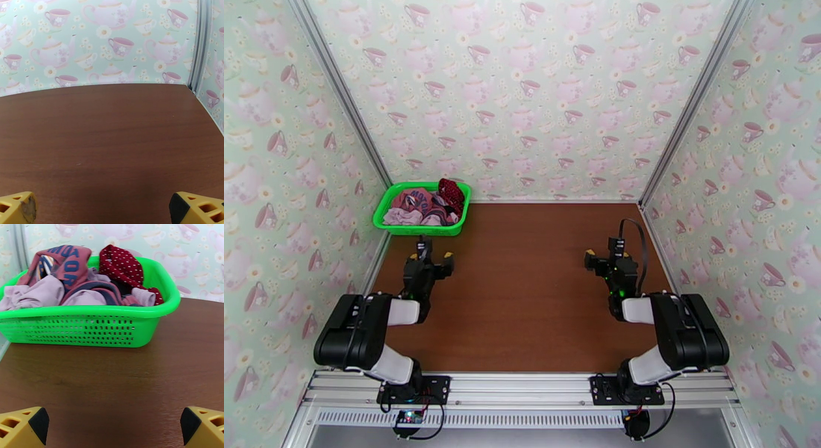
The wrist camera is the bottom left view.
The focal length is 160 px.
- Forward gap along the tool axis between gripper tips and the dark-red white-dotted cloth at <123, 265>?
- 30.0 centimetres
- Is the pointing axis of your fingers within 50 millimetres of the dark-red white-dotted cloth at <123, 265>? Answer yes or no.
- no
